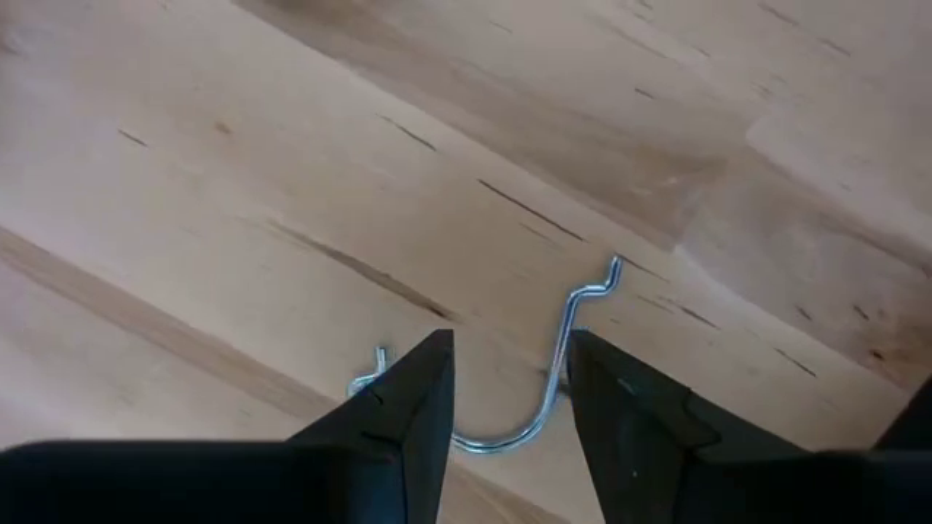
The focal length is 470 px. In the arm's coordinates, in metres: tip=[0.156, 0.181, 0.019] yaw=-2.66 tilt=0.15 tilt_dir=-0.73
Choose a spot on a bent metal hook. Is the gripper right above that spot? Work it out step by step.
Bent metal hook: pixel (554, 370)
Spot straight below the gripper: (509, 305)
Gap right in the image: about 0.014 m
Gap up in the image: about -0.021 m
Image right, in the arm's axes = (cos(yaw), sin(yaw)) = (cos(-2.66), sin(-2.66)) = (-0.886, -0.463)
Image up, in the arm's axes = (-sin(yaw), cos(yaw)) = (0.463, -0.886)
Move = gap right * image right + gap up * image up = 0.014 * (-0.886, -0.463) + (-0.021) * (0.463, -0.886) = (-0.022, 0.012) m
Target = tip + move = (0.156, 0.181) + (-0.022, 0.012) = (0.134, 0.193) m
Length of the move = sqrt((-0.022)^2 + 0.012^2) = 0.025 m
Lined up (within 0.02 m)? 0.025 >= 0.02, so no
